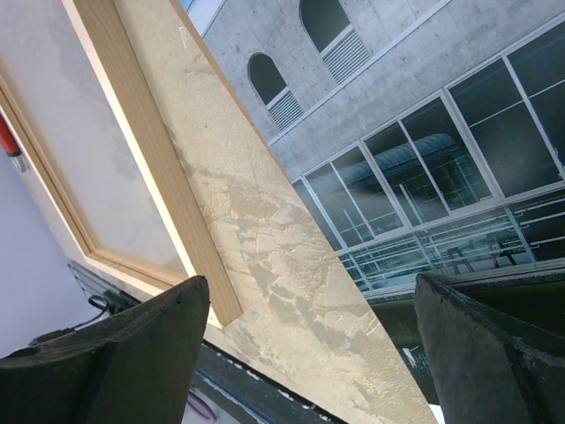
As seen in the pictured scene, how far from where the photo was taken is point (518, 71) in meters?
0.09

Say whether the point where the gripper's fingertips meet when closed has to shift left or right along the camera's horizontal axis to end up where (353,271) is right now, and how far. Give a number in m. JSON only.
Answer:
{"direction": "right", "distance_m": 0.021}

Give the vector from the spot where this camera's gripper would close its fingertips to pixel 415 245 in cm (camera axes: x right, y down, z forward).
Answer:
(3.8, -1.6, -0.8)

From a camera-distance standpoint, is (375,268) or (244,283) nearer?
(375,268)

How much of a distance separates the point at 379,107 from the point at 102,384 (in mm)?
107

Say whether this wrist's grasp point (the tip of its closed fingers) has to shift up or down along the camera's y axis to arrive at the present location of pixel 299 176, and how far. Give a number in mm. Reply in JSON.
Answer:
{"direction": "up", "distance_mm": 44}

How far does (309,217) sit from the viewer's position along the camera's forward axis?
183 mm

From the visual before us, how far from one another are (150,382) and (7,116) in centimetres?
49.0

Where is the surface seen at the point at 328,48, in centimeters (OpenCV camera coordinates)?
(1.6, -5.5, 12.8)

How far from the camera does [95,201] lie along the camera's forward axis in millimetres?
433

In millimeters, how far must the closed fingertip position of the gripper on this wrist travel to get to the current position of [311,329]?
93

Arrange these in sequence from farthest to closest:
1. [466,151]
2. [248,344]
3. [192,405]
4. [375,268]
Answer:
[192,405] → [248,344] → [375,268] → [466,151]

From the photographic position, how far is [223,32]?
0.16 m

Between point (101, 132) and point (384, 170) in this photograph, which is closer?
point (384, 170)

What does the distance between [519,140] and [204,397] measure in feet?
1.65

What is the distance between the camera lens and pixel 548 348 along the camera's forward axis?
0.07 metres

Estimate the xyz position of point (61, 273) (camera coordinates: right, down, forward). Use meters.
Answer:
(-0.435, 0.122, 0.791)

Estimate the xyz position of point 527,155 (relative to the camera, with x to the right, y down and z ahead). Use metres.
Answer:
(0.066, -0.015, 0.098)

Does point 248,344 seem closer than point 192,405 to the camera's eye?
Yes

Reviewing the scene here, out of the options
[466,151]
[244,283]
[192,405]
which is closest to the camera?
[466,151]

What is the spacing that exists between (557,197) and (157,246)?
1.048 feet

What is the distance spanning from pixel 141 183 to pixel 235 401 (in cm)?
25.9

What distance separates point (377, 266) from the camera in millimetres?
159

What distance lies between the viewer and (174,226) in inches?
9.98

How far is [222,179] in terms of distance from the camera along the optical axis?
0.733 feet

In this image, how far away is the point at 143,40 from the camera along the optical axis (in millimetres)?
217

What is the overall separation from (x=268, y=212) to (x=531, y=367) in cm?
15.3
